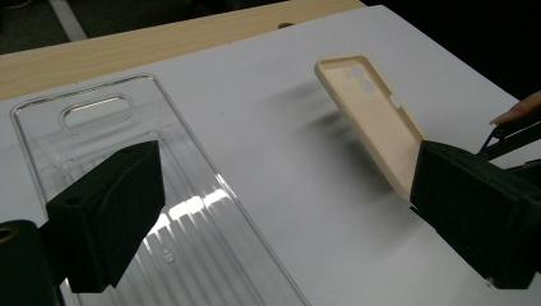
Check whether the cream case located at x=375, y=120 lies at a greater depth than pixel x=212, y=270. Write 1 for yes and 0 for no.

1

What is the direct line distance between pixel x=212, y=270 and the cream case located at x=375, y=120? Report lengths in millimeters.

221 millimeters

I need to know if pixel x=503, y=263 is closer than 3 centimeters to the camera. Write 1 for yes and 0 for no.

0

